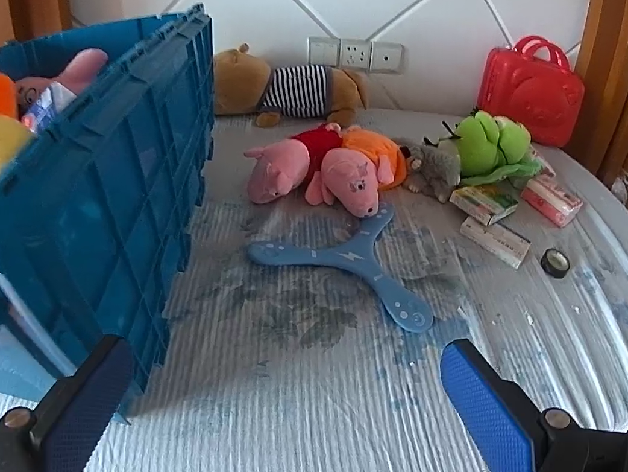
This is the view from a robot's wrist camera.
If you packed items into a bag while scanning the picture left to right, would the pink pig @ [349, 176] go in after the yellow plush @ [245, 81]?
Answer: yes
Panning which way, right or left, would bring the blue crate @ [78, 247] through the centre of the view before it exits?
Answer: left
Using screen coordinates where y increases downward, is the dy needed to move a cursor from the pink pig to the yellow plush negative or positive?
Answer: negative
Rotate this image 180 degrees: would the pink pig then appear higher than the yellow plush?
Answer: yes
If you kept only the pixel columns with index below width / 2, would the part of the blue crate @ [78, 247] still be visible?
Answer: yes
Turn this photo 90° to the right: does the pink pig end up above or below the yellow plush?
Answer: below
